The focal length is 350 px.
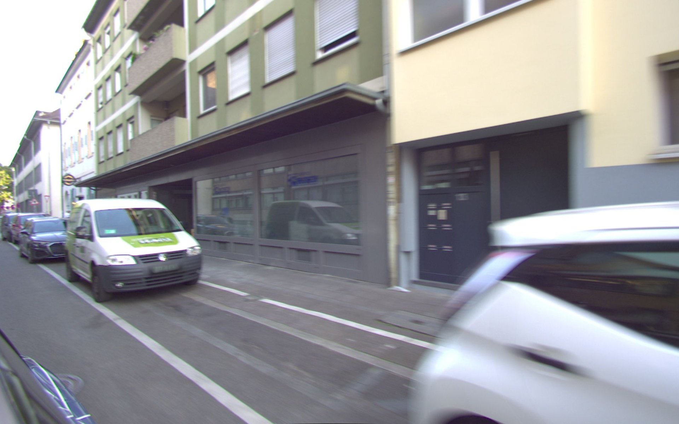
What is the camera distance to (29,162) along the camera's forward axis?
158 ft

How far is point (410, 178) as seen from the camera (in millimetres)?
5708

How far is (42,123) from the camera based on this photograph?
38138 millimetres

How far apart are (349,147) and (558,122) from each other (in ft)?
11.2

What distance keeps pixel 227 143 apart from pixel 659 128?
26.2 feet

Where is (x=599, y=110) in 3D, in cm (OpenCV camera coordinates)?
(299, -110, 398)

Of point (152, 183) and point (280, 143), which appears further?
point (152, 183)

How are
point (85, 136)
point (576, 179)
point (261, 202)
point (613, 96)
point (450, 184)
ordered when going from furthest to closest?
point (85, 136), point (261, 202), point (450, 184), point (576, 179), point (613, 96)

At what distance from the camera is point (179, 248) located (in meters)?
6.32

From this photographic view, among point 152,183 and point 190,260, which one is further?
point 152,183

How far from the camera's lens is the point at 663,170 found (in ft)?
11.8

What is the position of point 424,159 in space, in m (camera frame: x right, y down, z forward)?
(1.51, -0.84, 5.88)

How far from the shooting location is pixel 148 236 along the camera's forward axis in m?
6.49

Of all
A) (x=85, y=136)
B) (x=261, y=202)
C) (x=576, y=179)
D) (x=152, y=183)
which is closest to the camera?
(x=576, y=179)

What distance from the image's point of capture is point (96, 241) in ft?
20.2

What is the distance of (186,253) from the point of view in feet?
21.1

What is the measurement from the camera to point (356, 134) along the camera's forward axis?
6.58 m

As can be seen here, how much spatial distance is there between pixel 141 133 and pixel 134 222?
931 centimetres

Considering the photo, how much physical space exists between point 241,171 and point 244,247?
6.56 feet

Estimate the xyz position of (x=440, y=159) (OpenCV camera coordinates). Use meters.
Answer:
(1.89, -0.89, 6.29)

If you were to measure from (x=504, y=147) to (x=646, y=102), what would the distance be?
5.07 feet

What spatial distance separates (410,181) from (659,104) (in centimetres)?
302

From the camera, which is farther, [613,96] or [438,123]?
[438,123]
